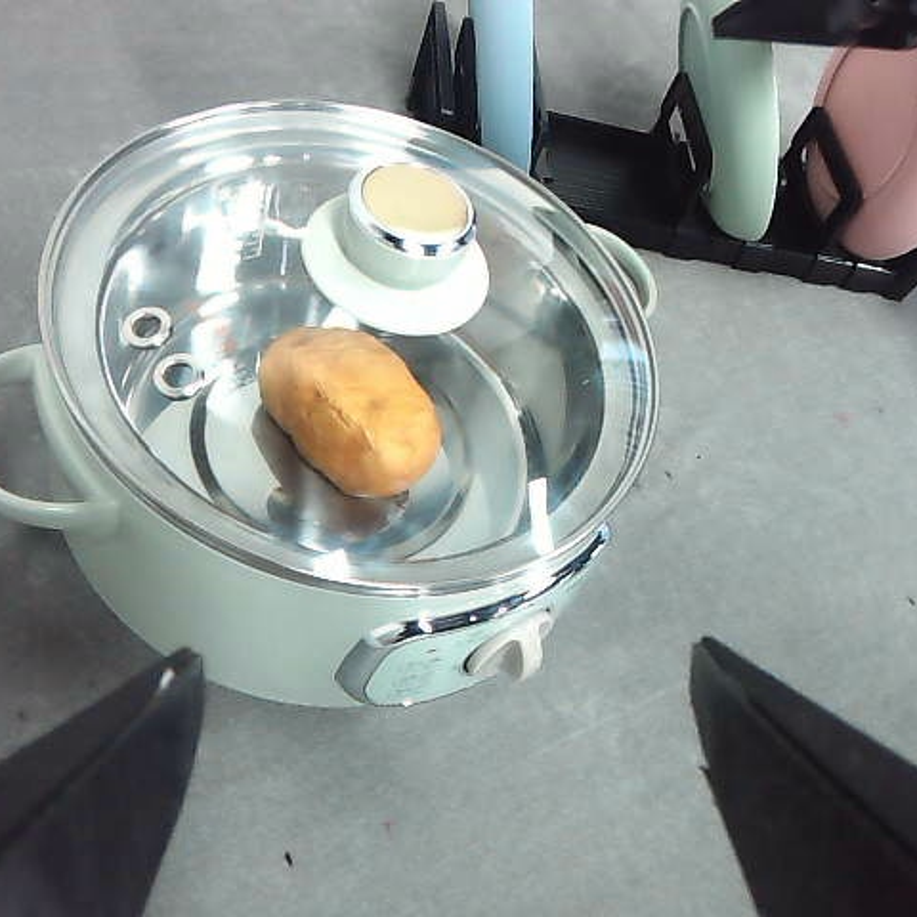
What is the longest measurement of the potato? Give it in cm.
I'd say 8.7 centimetres.
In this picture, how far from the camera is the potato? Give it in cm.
The depth is 36.9 centimetres.
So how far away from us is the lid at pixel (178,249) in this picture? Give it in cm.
Around 37.8 centimetres.
